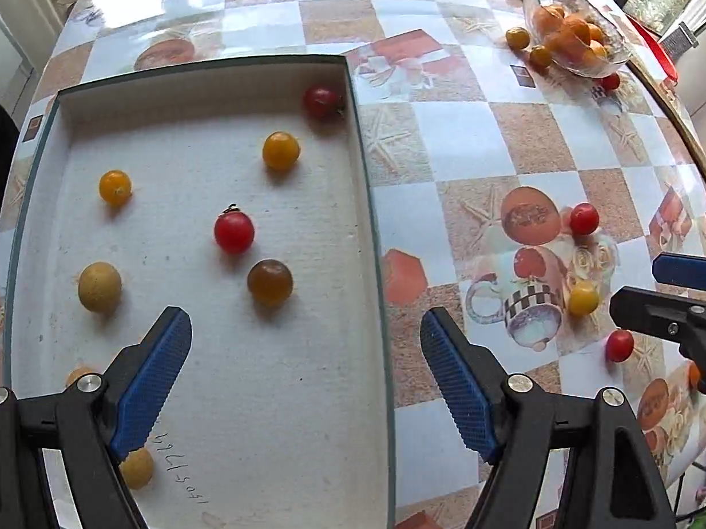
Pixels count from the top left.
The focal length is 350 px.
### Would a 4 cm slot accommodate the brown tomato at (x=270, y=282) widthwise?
yes

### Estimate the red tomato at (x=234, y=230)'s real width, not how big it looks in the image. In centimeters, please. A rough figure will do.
2 cm

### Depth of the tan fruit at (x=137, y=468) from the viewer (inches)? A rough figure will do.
5 in

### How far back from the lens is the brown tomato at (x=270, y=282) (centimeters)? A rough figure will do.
17 cm

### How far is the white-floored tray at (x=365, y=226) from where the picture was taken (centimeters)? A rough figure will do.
18 cm

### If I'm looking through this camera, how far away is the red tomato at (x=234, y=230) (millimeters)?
178 mm

